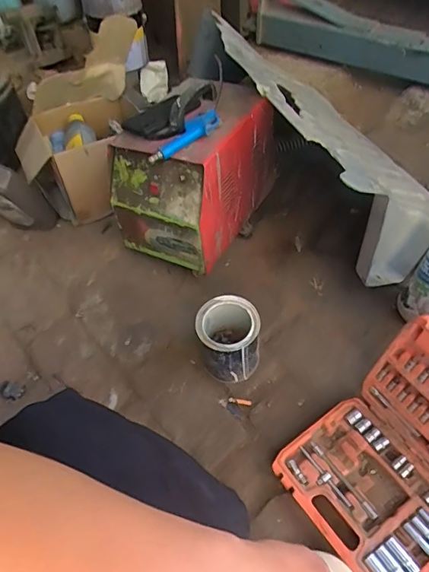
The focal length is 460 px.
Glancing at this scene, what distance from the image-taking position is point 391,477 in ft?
2.330

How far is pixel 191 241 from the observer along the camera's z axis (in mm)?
877

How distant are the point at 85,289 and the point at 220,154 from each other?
0.401 meters

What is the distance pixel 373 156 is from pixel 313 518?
810 millimetres

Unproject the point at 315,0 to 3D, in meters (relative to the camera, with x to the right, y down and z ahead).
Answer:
(0.298, -0.846, 1.359)

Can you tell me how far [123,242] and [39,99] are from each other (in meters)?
0.387

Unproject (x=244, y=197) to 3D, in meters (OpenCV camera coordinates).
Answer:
(0.063, -0.187, 0.969)

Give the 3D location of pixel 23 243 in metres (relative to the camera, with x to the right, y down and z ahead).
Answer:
(-0.443, -0.098, 1.067)

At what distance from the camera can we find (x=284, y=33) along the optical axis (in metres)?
1.388

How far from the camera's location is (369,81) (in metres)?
1.407

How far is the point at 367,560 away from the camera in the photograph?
638 mm

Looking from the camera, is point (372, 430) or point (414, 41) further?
point (414, 41)

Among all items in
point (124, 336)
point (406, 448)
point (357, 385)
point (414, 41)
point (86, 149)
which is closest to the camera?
point (406, 448)

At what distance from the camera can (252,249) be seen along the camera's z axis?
1.007 meters

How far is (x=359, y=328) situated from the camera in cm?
87.6

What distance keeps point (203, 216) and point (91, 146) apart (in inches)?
13.23

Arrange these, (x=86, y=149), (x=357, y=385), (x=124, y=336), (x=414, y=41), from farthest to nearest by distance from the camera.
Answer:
(x=414, y=41), (x=86, y=149), (x=124, y=336), (x=357, y=385)

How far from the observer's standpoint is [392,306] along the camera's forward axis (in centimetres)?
88.8

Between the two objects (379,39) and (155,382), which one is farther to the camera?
(379,39)

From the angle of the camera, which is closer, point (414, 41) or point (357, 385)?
point (357, 385)

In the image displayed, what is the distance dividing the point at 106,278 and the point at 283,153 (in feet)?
1.763

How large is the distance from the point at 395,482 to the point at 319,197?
67.3 cm

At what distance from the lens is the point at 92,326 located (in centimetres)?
92.9
